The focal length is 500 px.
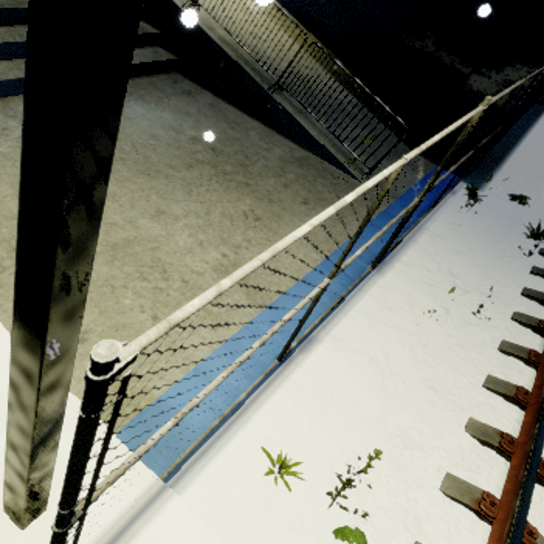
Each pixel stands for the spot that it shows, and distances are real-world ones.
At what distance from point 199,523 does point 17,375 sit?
1777 millimetres

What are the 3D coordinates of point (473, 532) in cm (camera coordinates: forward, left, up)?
(387, -145, -193)

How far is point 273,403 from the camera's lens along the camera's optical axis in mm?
4140

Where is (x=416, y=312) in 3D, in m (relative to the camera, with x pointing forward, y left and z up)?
(6.01, -1.59, -0.48)

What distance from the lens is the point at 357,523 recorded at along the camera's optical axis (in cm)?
363

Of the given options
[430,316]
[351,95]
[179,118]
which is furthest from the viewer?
[351,95]

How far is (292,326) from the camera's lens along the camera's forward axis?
16.3ft

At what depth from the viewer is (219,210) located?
604 cm

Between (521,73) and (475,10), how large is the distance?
1.49 meters

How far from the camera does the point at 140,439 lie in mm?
3393

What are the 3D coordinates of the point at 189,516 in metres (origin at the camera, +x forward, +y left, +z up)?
(3.01, 0.53, -1.54)

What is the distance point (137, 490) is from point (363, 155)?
278 inches

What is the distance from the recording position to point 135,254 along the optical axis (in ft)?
15.9

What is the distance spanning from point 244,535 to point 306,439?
99cm

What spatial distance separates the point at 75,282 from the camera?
1529 mm

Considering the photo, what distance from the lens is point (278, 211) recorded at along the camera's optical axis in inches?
257

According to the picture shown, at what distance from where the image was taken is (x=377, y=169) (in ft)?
28.6

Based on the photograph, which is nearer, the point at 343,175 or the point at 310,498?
the point at 310,498

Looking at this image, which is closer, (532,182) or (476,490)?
(476,490)

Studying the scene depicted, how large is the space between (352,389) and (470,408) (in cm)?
118

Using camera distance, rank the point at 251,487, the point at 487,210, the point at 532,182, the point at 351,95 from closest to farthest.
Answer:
the point at 251,487 < the point at 487,210 < the point at 351,95 < the point at 532,182

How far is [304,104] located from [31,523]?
304 inches
